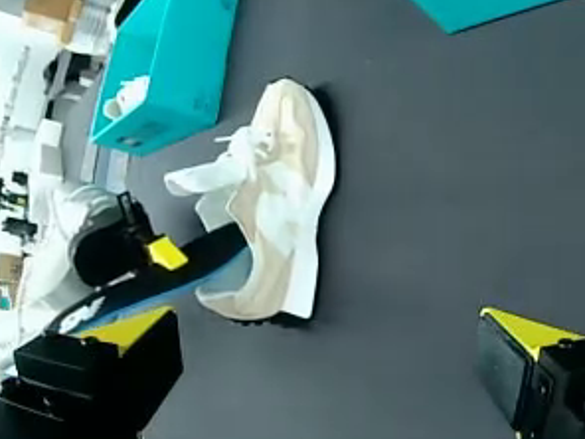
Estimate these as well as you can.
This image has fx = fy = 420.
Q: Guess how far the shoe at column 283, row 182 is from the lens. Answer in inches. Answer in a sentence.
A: The camera is separated from the shoe at column 283, row 182 by 17.3 inches.
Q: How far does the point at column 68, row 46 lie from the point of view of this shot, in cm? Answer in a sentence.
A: Looking through the camera, the point at column 68, row 46 is about 250.7 centimetres away.
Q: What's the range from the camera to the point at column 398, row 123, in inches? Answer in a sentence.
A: The camera is separated from the point at column 398, row 123 by 16.0 inches.
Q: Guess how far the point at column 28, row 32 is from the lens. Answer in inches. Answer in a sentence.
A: The camera is separated from the point at column 28, row 32 by 152.8 inches.
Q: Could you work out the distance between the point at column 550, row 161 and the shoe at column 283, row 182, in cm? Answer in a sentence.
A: Between the point at column 550, row 161 and the shoe at column 283, row 182, the distance is 26.5 centimetres.
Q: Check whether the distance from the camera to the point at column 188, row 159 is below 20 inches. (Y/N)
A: N
